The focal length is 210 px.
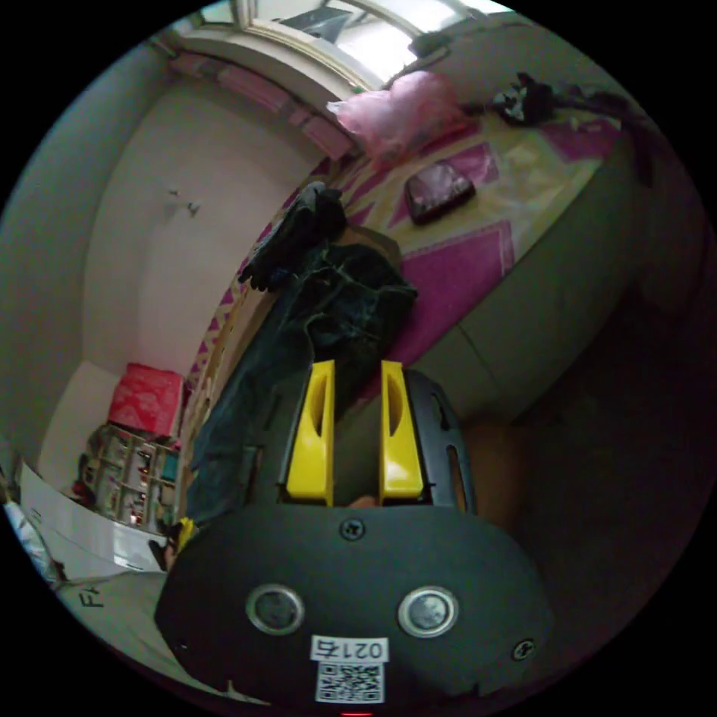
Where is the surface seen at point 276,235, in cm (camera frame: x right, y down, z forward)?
(-28.1, -42.4, 64.2)

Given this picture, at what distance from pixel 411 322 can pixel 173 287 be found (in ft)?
10.151

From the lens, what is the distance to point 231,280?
7.565 feet

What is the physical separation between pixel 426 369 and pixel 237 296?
9.325 feet

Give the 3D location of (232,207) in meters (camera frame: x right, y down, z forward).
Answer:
(-1.380, -1.672, 1.786)

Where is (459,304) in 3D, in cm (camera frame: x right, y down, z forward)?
(13.1, -7.0, 25.7)

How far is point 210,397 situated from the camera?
1.138m

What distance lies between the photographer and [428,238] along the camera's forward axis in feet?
1.116

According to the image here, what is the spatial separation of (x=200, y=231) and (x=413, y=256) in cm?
270.1

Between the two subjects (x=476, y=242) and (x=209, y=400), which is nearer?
(x=476, y=242)

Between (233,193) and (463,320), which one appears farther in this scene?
(233,193)

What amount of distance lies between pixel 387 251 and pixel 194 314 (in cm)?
301.9

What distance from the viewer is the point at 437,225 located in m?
0.336

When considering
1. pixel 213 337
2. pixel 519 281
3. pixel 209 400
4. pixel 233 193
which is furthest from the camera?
pixel 213 337

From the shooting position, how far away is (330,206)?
58.0 cm

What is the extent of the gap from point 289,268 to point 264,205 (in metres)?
1.981

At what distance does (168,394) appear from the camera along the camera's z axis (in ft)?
8.248

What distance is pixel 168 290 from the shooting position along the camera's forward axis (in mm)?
2023

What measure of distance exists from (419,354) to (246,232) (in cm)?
263.7

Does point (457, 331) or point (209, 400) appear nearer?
point (457, 331)

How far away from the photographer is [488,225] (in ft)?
0.851

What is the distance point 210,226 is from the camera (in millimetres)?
1816

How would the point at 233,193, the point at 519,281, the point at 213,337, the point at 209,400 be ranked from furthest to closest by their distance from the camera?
the point at 213,337
the point at 233,193
the point at 209,400
the point at 519,281
